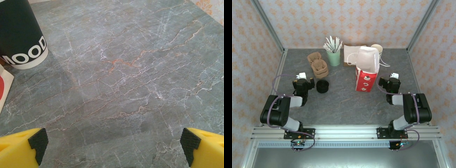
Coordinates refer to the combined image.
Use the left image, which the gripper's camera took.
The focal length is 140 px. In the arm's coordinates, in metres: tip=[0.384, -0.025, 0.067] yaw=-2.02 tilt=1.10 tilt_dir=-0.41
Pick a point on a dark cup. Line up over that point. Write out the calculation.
Dark cup: at (21, 35)
Spot straight below the gripper: (118, 150)
Error right in the picture ≈ -0.112 m
Error up in the picture ≈ 0.118 m
Picture right, in the arm's axes = (cos(yaw), sin(yaw)) = (cos(-2.02), sin(-2.02)) = (-0.434, -0.901)
Picture up, in the arm's axes = (-sin(yaw), cos(yaw)) = (0.901, -0.434)
Move = error right · picture right + error up · picture up = -0.112 · (-0.434, -0.901) + 0.118 · (0.901, -0.434) = (0.155, 0.050) m
Goal = tip + move = (0.384, -0.025) + (0.155, 0.050) = (0.539, 0.025) m
Distance to move = √(0.155² + 0.050²) = 0.163 m
Lined up already (within 0.02 m)? 0.163 ≥ 0.02, so no
